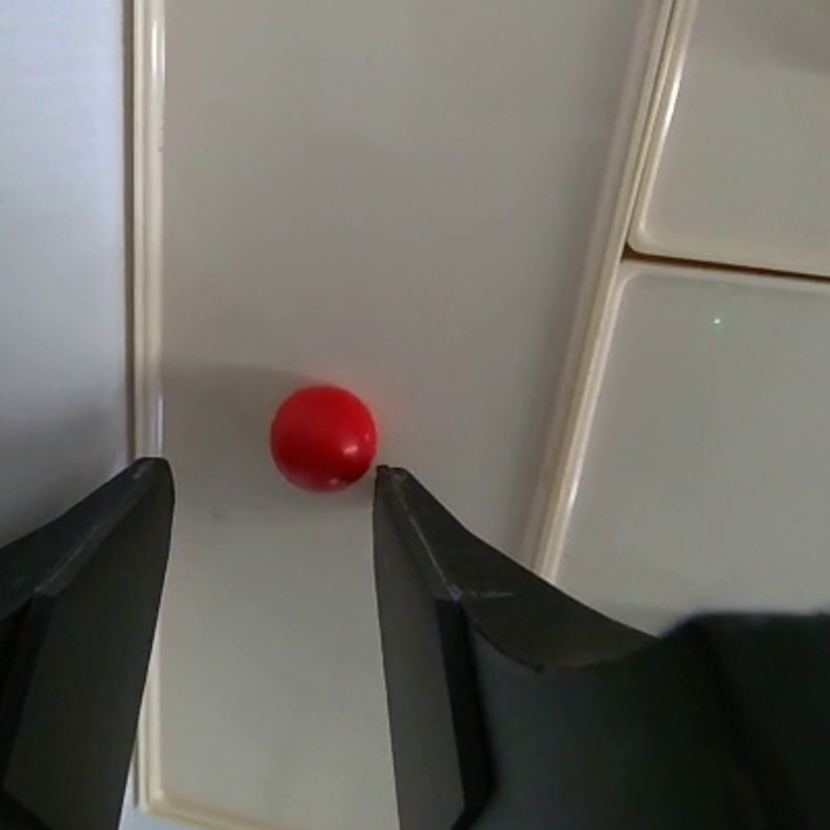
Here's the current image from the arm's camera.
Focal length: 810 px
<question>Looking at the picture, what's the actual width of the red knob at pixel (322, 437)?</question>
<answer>2 cm</answer>
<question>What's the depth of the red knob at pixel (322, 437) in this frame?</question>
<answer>14 cm</answer>
